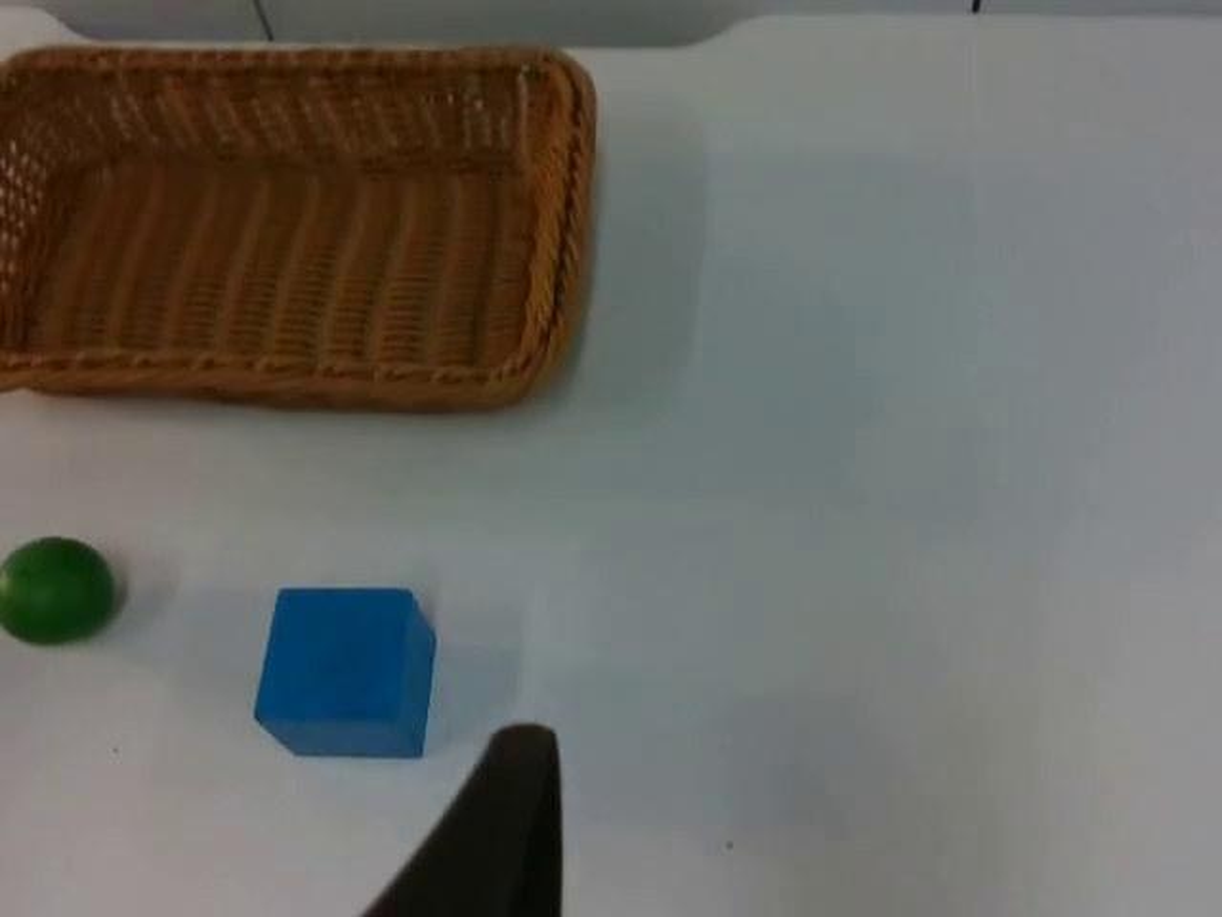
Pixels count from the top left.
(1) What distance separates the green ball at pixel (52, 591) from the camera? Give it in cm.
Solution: 44.4 cm
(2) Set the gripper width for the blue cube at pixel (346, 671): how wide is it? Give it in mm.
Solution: 63 mm
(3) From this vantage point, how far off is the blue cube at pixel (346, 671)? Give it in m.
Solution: 0.403 m
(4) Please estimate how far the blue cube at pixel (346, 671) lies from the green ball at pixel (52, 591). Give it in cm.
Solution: 12.9 cm
